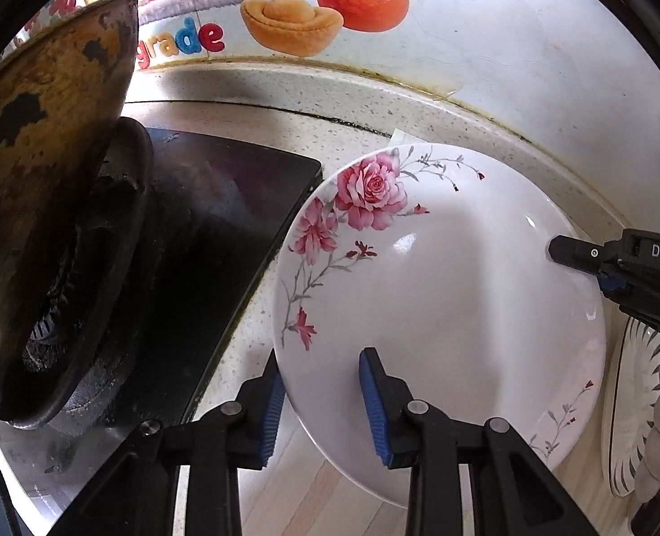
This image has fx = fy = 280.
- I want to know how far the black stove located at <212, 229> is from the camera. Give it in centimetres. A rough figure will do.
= 16
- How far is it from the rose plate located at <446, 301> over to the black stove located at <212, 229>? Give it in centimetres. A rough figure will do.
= 15
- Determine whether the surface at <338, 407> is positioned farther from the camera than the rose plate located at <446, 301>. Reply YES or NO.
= NO
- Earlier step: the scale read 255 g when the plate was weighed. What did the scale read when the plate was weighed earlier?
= 255 g
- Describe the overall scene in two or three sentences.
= The camera looks down on a kitchen counter, with a black stove and a worn pan on the left. Black gripper fingers with blue pads reach in from the bottom, and another black gripper comes in from the right. Between them is a round white dish decorated with pink flowers, and a decorated backsplash runs along the top.
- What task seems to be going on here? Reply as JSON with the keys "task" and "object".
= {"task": "handling a dish with two grippers", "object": "white floral plate"}
